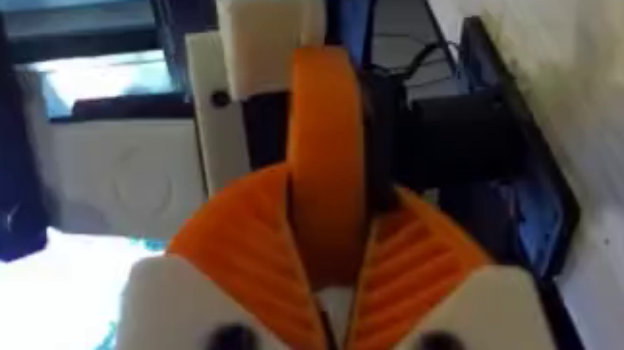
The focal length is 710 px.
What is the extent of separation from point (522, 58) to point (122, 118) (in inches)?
10.13

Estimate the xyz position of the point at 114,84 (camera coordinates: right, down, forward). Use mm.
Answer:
(-1013, -470, 3649)

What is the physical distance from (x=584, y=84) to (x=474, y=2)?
0.18m

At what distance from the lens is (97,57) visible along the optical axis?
361.0cm

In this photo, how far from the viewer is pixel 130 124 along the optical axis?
33.5 cm

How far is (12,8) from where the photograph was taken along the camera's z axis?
138.26 inches

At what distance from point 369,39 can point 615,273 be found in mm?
778

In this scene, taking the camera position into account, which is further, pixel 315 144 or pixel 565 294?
pixel 565 294

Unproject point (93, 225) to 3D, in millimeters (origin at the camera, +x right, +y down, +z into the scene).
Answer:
(-107, 25, 349)

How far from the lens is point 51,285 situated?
3.11 metres

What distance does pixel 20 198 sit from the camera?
0.35 m

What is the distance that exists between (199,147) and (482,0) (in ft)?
0.98

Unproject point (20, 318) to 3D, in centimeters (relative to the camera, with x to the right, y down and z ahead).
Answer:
(-122.4, 60.1, 301.4)

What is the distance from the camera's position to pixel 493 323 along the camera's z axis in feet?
0.48

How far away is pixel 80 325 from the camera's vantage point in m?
3.01

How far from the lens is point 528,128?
44.1 centimetres

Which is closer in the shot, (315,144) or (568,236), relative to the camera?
(315,144)

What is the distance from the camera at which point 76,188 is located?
0.35 metres

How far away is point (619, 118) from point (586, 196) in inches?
2.39

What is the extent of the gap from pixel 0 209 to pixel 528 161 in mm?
302
